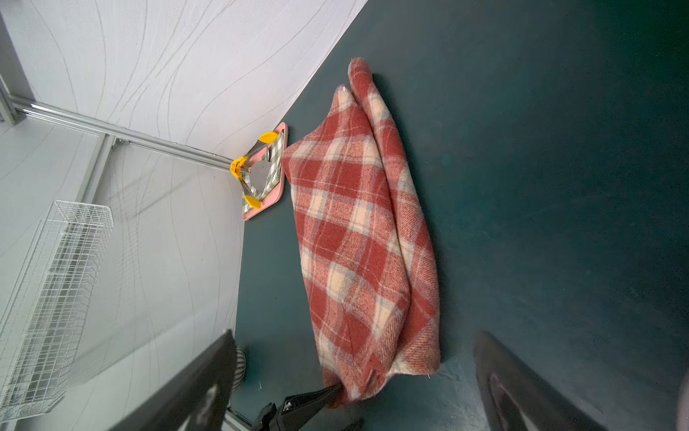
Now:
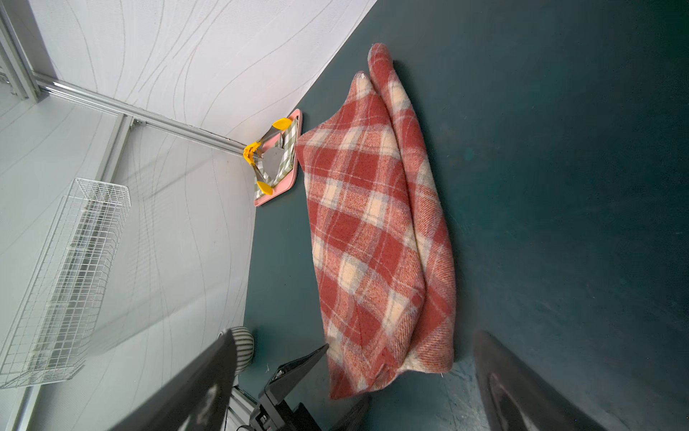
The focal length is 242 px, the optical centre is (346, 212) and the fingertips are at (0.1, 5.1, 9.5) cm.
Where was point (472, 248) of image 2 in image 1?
[453, 249]
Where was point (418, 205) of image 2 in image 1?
[400, 211]
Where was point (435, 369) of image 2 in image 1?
[421, 371]
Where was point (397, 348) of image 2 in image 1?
[384, 353]
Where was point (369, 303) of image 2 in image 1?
[358, 310]
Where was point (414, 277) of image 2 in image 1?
[399, 281]
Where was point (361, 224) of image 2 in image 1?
[347, 232]
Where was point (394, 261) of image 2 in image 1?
[379, 267]
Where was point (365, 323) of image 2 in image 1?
[355, 331]
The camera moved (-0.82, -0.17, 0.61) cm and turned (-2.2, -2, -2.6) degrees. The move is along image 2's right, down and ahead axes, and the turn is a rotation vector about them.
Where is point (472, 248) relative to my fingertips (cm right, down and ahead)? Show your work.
In image 1: (453, 249)
Lens distortion: small
With the camera's turn undone = (453, 249) rotated by (2.2, 2, 2.6) degrees = (461, 245)
Parallax in x = 461 - 472 = -11 px
Pixels from centre = 461 - 346 = 115 px
Depth = (focal length · move right - pixels from centre · move ahead) / parallax = (242 · (-0.82) - 115 · 0.61) / (-11) = (-198.44 - 70.15) / (-11) = -268.59 / (-11) = 24.4 cm
Right of the camera ≈ 12.7 cm
Down from the camera ≈ 3.4 cm
Offset = (right, down, depth) - fingertips = (12.7, 3.4, 24.4) - (0.1, 5.1, 9.5) = (12.6, -1.7, 14.9) cm
Is that point where the fingertips would close? no
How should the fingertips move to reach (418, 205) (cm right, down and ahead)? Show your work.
In image 1: (400, 211)
Lens distortion: small
With the camera's turn undone = (400, 211) rotated by (2.2, 2, 2.6) degrees = (409, 204)
Parallax in x = 409 - 418 = -9 px, too small to triangulate
Estimated depth ≈ 27.1 cm
Right of the camera = (x - centre x) · depth / focal length = (418 - 346) · 27.1 / 242 = 8.1 cm
Down from the camera = (y - centre y) · depth / focal length = (205 - 212) · 27.1 / 242 = -0.8 cm
Offset = (right, down, depth) - fingertips = (8.1, -0.8, 27.1) - (0.1, 5.1, 9.5) = (8.0, -5.9, 17.6) cm
Is that point where the fingertips would close? no
